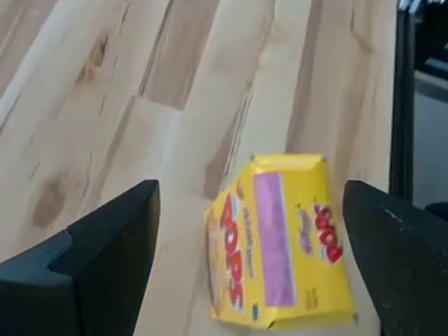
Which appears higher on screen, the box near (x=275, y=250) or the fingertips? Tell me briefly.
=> In the picture, the fingertips appear higher than the box near (x=275, y=250).
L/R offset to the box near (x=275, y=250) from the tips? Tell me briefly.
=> Close to 1.2 cm to the right.
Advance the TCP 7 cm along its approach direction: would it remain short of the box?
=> No.
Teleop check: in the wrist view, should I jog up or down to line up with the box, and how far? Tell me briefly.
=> A correction of 4.6 cm down.
